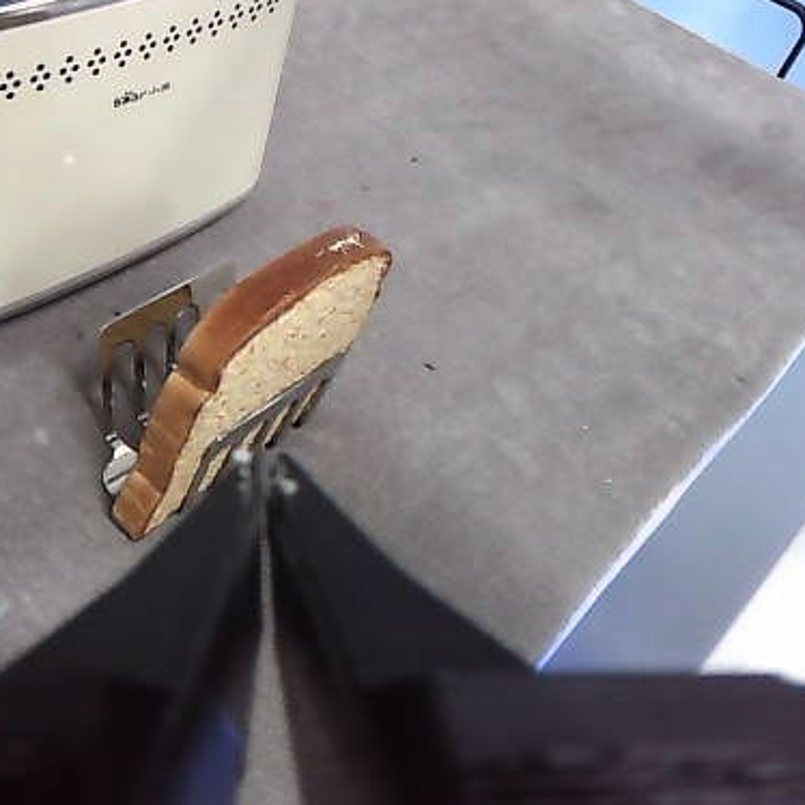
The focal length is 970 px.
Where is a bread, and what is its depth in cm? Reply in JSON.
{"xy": [300, 311], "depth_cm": 34.0}
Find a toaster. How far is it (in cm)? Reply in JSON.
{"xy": [7, 29], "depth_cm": 36.2}
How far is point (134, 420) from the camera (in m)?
0.452
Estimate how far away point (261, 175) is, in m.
0.610
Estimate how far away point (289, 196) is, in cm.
60.1
